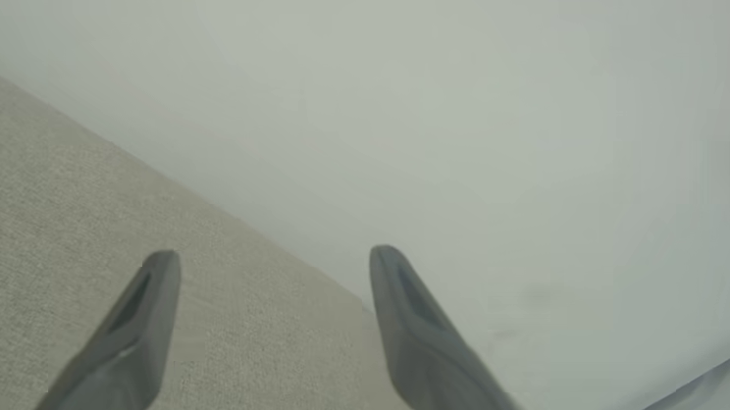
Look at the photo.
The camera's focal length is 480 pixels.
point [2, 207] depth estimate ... 25 cm
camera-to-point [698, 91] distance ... 78 cm
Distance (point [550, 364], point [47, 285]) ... 102 cm
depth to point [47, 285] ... 24 cm
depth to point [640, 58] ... 72 cm
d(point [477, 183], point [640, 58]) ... 27 cm
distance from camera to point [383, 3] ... 59 cm
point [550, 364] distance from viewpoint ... 104 cm
